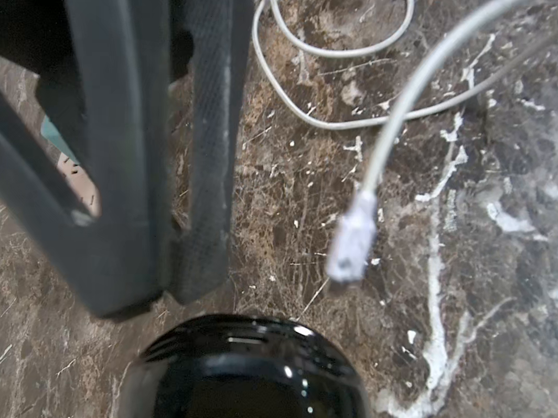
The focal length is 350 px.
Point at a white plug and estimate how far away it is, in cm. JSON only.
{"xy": [356, 225], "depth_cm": 19.5}
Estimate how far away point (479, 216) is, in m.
0.167
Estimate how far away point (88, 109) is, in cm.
5.4
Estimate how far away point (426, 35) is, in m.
0.201
